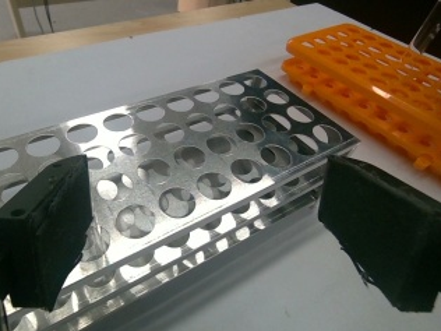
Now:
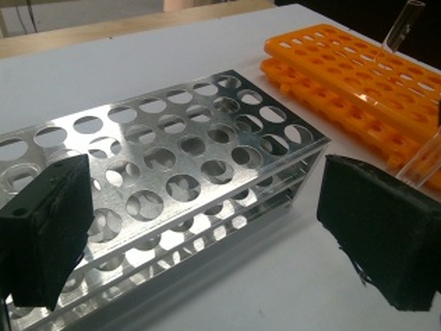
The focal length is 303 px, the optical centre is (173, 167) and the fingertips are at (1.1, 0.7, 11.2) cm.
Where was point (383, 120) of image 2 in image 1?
[409, 122]
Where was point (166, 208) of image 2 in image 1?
[198, 206]
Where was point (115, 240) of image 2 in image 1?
[148, 237]
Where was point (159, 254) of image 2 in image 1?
[185, 253]
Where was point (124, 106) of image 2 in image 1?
[152, 105]
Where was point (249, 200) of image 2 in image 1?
[274, 200]
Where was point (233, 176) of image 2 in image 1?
[264, 175]
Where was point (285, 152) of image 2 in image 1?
[313, 153]
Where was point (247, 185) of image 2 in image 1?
[276, 184]
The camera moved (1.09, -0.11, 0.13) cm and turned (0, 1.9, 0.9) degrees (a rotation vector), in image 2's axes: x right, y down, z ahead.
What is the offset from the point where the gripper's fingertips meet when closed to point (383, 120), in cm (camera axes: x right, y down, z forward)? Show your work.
In image 1: (409, 122)
Lens distortion: small, but the point shifts too little to triangulate reliably
Estimated depth ≈ 27.8 cm
Right of the camera ≈ 19.5 cm
Down from the camera ≈ -4.3 cm
Offset = (right, down, depth) − fingertips = (19.5, -4.3, 27.8) − (1.1, 0.7, 11.2) = (18.4, -5.0, 16.6) cm
Is that point where the fingertips would close? no
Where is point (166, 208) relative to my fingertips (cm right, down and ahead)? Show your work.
In image 1: (198, 206)
Lens distortion: small
Without the rotation = (198, 206) rotated by (0, -1.9, -0.9) degrees = (189, 206)
Shift in x = 189 − 166 = 23 px
Pixels from centre = 189 − 173 = 16 px
Depth = (focal length × move right − pixels from centre × move ahead) / shift = (303 × 1.09 − 16 × 0.13) / 23 = (330.27 − 2.08) / 23 = 328.19 / 23 = 14.3 cm
Right of the camera = (x − centre x) × depth / focal length = (166 − 173) × 14.3 / 303 = -0.3 cm
Down from the camera = (y − centre y) × depth / focal length = (208 − 167) × 14.3 / 303 = 1.9 cm
Offset = (right, down, depth) − fingertips = (-0.3, 1.9, 14.3) − (1.1, 0.7, 11.2) = (-1.4, 1.2, 3.1) cm
Is that point where the fingertips would close? no
